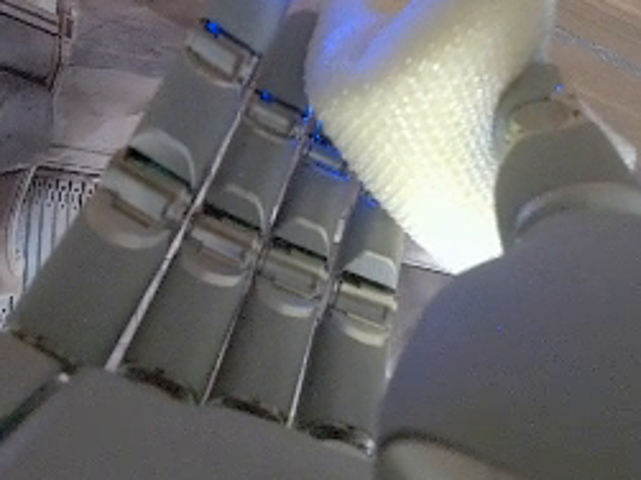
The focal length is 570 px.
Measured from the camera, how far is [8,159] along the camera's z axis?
614mm

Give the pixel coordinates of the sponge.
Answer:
[450, 60]

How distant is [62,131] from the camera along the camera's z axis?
0.604 m

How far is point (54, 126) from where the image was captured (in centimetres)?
60.5

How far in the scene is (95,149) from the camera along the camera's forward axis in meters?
0.607
